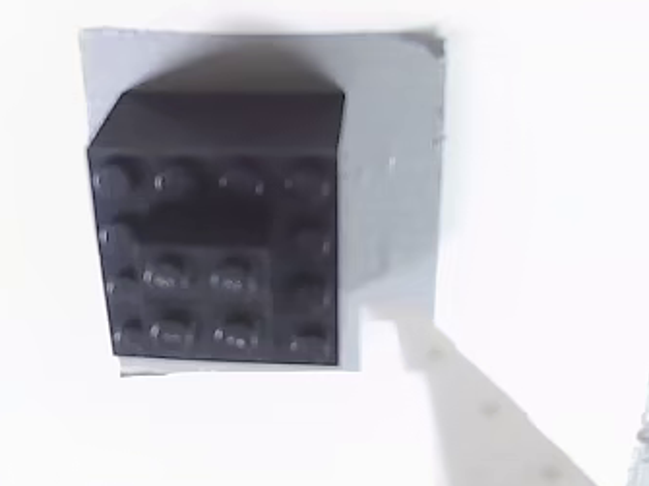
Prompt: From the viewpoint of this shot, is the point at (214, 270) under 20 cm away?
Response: Yep.

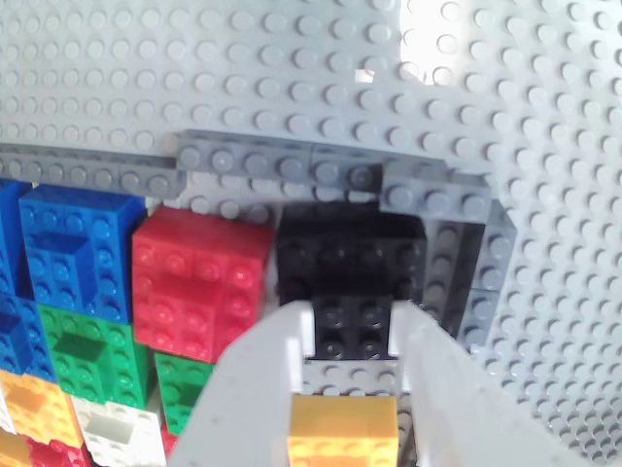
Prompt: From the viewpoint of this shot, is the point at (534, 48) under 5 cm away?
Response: Nope.

